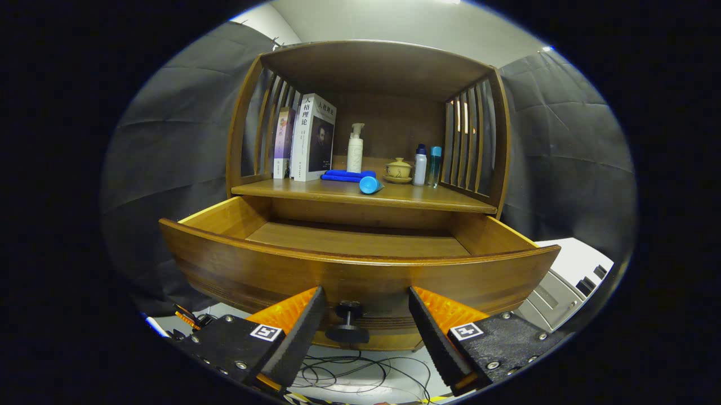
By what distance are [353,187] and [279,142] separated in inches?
10.33

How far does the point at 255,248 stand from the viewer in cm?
12.9

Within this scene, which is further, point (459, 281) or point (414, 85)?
point (414, 85)

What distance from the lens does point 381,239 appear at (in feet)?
1.323

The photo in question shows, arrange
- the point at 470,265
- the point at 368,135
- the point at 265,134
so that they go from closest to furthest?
the point at 470,265, the point at 265,134, the point at 368,135

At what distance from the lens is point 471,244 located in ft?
1.156

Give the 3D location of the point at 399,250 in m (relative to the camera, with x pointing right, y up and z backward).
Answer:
(0.069, -0.094, -0.358)

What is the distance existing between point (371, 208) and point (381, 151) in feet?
0.910

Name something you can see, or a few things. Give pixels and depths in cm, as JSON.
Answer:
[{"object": "pulled-out drawer", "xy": [361, 270], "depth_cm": 13.0}, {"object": "countertop", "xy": [359, 197], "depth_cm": 30.1}]

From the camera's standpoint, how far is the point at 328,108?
456 millimetres

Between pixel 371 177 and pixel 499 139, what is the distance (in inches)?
11.09

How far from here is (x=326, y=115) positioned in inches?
18.02

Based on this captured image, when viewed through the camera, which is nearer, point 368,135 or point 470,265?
point 470,265

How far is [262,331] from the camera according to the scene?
0.061m

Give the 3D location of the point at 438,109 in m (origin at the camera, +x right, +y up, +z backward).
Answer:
(0.273, 0.427, -0.548)

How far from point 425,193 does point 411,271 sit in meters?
0.298

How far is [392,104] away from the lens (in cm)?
55.3

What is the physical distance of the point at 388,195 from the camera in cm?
34.0
